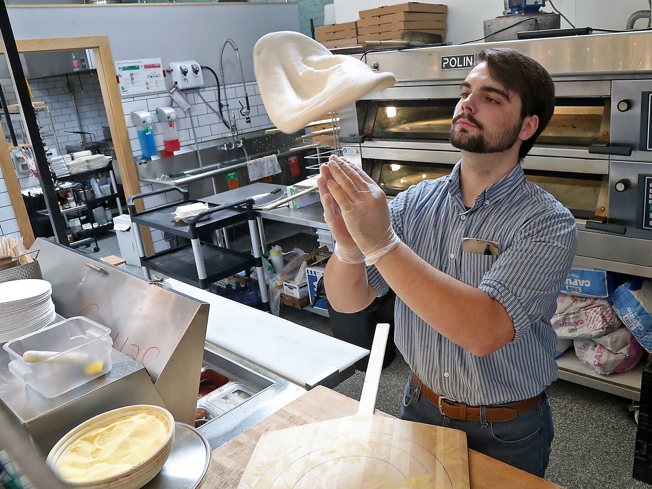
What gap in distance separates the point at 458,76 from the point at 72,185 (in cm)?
510

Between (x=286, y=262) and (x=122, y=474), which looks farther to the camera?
(x=286, y=262)

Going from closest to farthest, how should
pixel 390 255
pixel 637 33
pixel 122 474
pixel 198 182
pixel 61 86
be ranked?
1. pixel 122 474
2. pixel 390 255
3. pixel 637 33
4. pixel 198 182
5. pixel 61 86

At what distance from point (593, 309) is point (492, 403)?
166 centimetres

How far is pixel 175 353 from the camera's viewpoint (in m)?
1.25

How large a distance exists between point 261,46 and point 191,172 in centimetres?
476

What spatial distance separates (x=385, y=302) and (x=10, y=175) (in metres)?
3.84

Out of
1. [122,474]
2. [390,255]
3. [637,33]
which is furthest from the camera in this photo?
[637,33]

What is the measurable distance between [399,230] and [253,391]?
2.13 feet

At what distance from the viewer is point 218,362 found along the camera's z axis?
174 centimetres

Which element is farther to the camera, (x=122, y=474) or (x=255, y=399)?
(x=255, y=399)

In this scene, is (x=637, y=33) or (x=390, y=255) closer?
(x=390, y=255)

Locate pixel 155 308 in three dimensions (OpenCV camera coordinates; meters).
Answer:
(-0.43, 0.16, 1.36)

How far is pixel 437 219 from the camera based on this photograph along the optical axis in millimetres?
1489

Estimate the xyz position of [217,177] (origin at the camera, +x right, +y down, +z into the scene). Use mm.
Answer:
(-1168, -721, 5816)

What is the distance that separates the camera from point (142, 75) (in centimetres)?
553

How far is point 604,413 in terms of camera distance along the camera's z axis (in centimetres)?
273

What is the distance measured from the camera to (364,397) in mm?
1292

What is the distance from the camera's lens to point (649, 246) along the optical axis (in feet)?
7.97

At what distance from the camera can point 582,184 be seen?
2739mm

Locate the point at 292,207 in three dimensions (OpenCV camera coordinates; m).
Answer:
(-0.25, -0.27, 3.97)

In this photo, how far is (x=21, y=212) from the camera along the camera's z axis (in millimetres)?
5181

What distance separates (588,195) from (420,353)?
1719mm
